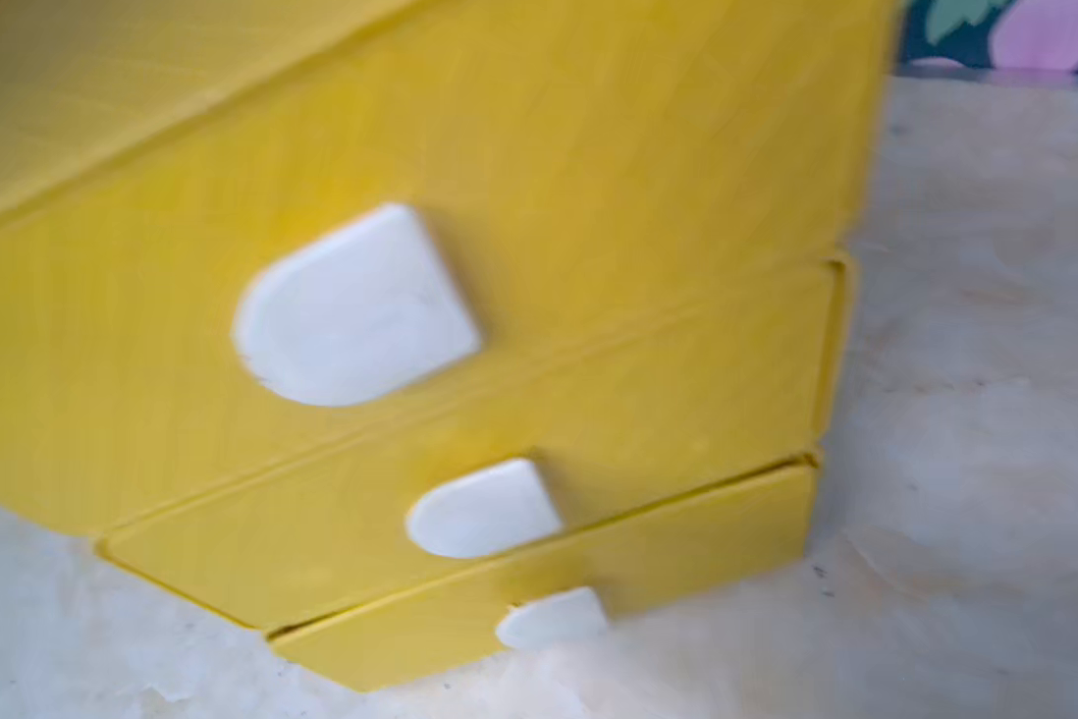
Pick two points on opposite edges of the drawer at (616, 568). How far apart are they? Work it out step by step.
True size ≈ 17.6 cm
Edge pixels: (313, 669), (811, 504)
Size in pixels = sqrt((811 - 313)^2 + (669 - 504)^2) = 525 px
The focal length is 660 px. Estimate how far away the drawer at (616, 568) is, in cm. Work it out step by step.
Depth = focal length * true size / size in pixels = 660 * 17.6 / 525 = 22.1 cm
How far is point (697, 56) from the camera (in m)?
0.092
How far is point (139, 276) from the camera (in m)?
0.104
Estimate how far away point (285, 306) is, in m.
0.107
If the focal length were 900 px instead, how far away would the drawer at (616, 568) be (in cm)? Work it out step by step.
Depth = focal length * true size / size in pixels = 900 * 17.6 / 525 = 30.2 cm
